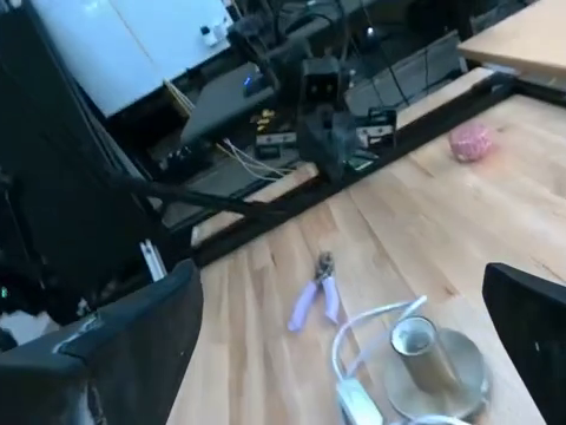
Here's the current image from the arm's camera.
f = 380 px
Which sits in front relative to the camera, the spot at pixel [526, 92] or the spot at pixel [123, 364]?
spot at pixel [123, 364]
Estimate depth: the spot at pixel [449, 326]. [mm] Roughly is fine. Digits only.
401
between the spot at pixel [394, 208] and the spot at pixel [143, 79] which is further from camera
spot at pixel [143, 79]
